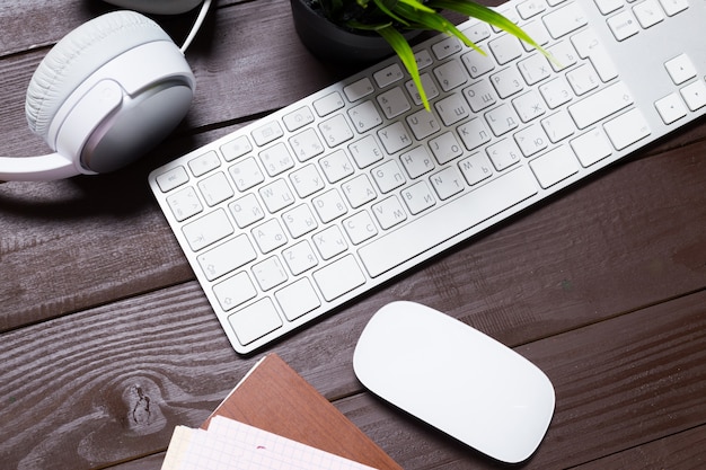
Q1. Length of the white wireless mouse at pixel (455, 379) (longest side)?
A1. 107 millimeters

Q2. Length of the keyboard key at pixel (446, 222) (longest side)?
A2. 99 millimeters

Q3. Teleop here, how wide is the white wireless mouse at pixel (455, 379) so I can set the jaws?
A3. 54 millimeters

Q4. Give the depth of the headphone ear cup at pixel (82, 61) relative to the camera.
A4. 526 millimeters

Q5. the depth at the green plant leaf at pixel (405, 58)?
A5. 535 millimeters

